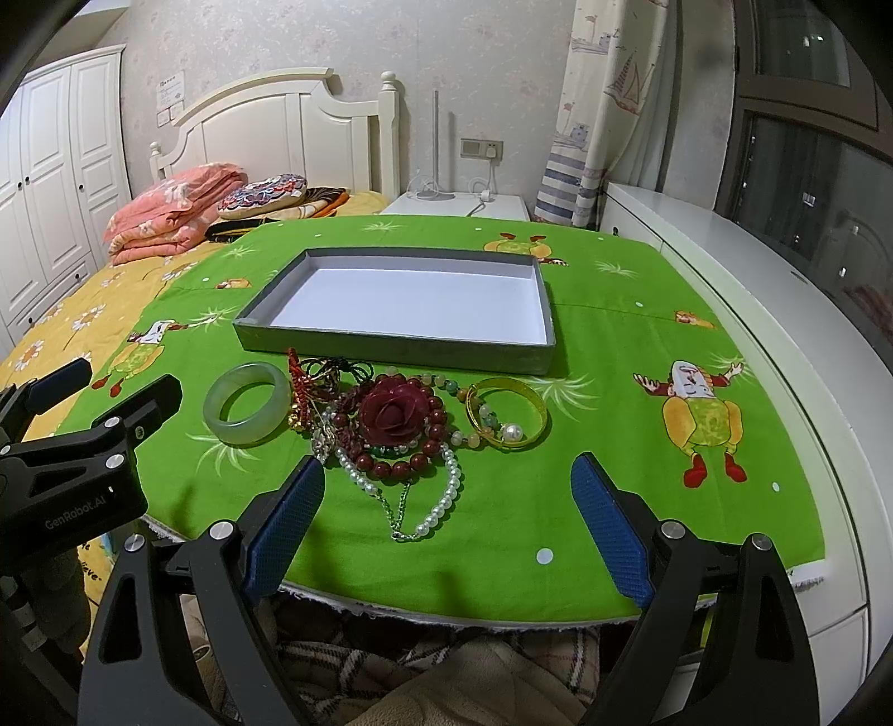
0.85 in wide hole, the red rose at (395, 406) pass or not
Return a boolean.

False

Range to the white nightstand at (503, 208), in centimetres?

116.3

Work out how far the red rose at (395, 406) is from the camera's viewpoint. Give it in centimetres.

21.5

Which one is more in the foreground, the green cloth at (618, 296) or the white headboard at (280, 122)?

green cloth

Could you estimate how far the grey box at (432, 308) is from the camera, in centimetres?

34.6

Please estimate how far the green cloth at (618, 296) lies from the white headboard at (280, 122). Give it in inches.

63.2

